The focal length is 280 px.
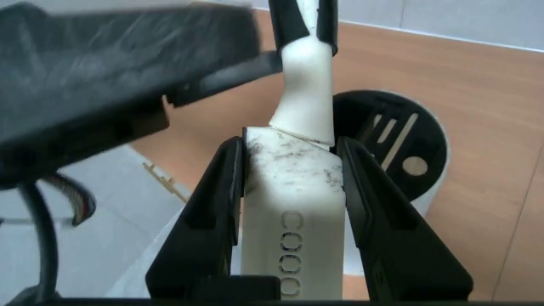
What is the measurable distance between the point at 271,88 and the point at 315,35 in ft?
1.829

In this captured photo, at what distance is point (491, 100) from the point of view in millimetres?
508

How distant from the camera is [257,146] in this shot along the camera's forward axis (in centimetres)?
13.0

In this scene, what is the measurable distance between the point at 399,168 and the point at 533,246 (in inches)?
10.51

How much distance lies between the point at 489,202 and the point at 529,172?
0.084 m

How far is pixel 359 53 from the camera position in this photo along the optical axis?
688 millimetres

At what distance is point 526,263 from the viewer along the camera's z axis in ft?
1.136

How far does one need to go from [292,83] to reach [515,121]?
533mm

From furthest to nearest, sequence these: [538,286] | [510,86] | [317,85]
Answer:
1. [510,86]
2. [538,286]
3. [317,85]

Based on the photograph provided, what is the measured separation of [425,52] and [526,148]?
12.04 inches

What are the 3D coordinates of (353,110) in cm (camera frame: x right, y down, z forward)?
(9.0, -4.6, 30.4)

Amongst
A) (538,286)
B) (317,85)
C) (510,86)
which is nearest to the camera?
(317,85)

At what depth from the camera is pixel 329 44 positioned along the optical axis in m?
0.136

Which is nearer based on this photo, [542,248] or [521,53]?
[542,248]

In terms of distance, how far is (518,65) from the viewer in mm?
536

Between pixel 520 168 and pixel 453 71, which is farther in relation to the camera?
pixel 453 71

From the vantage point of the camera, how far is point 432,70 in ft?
1.947

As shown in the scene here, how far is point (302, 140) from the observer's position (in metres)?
0.129

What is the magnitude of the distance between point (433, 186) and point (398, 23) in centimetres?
56.0

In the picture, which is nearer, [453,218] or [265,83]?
[453,218]

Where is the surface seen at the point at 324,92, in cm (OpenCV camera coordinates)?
(2.5, -2.8, 13.1)

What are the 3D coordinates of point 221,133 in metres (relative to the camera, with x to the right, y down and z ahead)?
(-0.113, -0.043, 0.625)

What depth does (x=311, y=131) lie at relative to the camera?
0.424 feet
